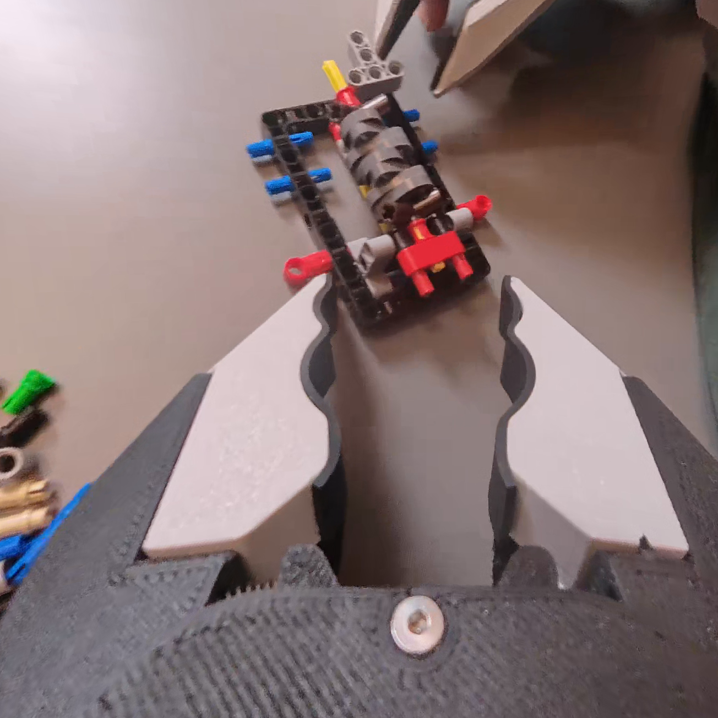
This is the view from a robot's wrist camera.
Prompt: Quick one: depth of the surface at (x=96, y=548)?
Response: 70 mm.

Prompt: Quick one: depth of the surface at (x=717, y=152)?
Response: 206 mm.

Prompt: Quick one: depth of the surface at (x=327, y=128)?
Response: 170 mm.

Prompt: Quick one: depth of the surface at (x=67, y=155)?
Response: 152 mm.

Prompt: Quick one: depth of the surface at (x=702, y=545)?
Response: 58 mm.

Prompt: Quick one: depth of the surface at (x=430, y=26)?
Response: 185 mm.

